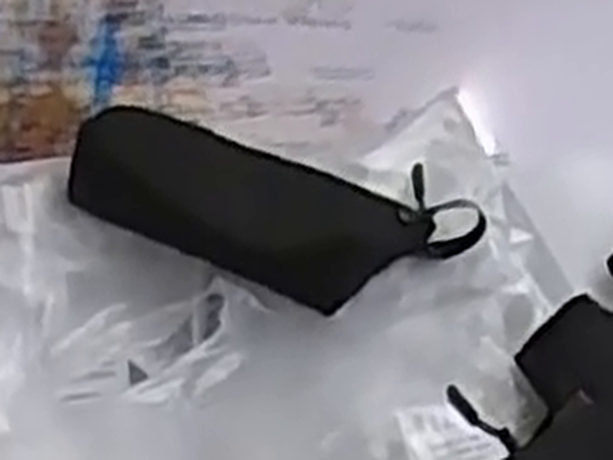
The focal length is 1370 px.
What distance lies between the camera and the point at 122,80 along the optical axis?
0.993m

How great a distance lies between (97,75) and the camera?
3.245 ft

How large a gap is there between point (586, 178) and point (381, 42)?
10.95 inches

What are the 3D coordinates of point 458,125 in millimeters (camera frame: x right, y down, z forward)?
(92, -64, 835)

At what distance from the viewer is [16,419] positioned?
608mm

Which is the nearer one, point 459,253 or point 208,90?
point 459,253

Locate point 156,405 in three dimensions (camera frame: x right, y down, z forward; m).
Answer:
(-0.068, 0.080, 0.621)

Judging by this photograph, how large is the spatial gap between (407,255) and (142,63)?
354 millimetres

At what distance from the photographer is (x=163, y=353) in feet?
2.205

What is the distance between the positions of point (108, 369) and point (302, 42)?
18.09 inches

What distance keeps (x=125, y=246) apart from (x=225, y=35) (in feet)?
1.210

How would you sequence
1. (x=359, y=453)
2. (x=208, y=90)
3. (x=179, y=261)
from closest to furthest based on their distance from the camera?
(x=359, y=453), (x=179, y=261), (x=208, y=90)

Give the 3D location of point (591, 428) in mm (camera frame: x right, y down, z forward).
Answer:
(115, 80, 554)

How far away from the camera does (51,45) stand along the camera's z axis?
1014 mm

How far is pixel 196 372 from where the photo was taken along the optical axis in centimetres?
63.6

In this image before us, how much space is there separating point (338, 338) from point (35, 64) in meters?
0.411

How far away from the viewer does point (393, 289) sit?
719mm

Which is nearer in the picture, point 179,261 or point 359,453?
point 359,453

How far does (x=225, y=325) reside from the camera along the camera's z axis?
0.670 m

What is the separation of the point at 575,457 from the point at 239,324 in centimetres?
19.8

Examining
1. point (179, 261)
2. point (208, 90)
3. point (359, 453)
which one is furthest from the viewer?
point (208, 90)

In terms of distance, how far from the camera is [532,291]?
27.59 inches
